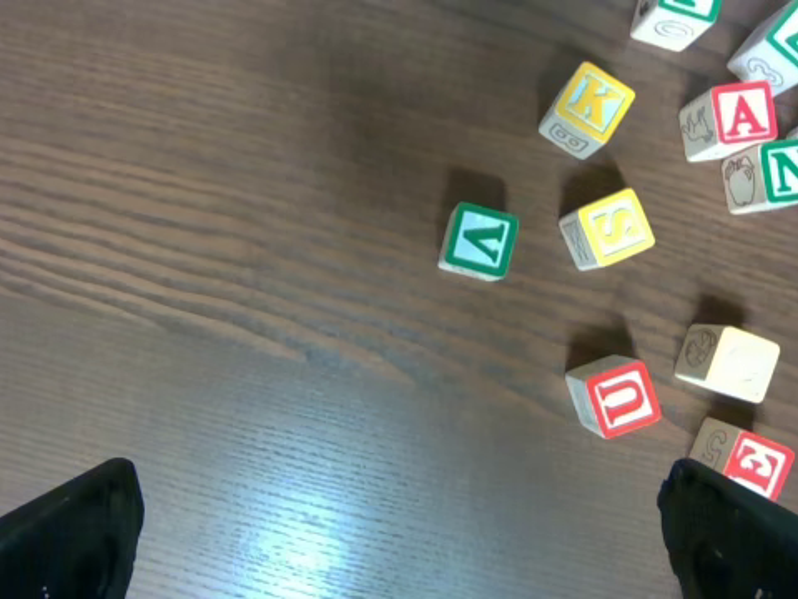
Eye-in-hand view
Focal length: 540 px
A grasp on the yellow block at (x=594, y=102) requires a jaw opening of about 3.0 cm.
